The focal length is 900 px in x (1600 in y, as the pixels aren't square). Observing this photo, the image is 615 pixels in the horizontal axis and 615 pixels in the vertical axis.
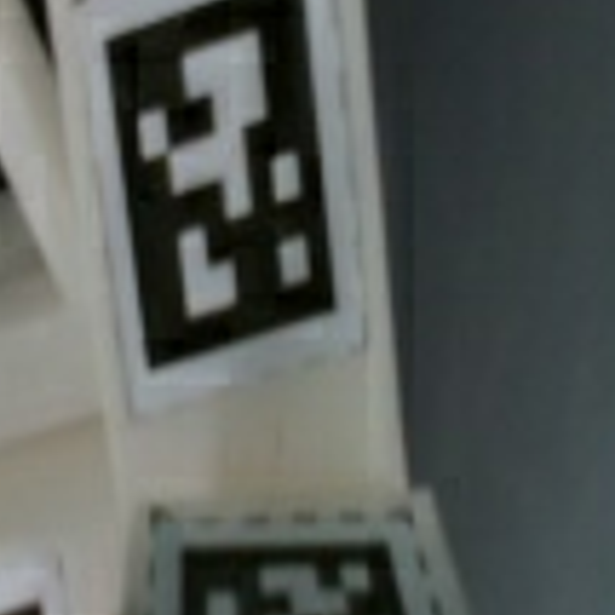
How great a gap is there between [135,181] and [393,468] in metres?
0.031

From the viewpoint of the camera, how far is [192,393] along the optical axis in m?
0.092

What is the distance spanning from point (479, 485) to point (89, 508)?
12.7 cm

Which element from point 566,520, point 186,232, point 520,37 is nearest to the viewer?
point 186,232

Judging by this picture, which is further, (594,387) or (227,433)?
(594,387)

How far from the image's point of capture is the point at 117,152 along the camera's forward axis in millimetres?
88

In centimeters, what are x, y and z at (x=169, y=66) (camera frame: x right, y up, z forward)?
(-1.3, 1.3, 8.6)

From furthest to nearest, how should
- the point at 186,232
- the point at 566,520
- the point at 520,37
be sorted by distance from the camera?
the point at 566,520, the point at 520,37, the point at 186,232

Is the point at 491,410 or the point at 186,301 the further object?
the point at 491,410

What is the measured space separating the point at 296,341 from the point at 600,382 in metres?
0.128

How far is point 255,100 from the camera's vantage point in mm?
87

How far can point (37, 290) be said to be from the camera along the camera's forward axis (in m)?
0.100

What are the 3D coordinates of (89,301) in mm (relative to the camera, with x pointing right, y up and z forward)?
(-24, 0, 98)

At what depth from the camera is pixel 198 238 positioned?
9.0cm

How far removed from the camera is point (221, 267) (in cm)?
9.0

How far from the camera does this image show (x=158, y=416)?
0.304 feet

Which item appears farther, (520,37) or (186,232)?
(520,37)

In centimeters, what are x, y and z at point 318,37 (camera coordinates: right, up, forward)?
(0.1, 1.5, 8.6)

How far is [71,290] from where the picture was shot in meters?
0.098

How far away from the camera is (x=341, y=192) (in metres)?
0.089
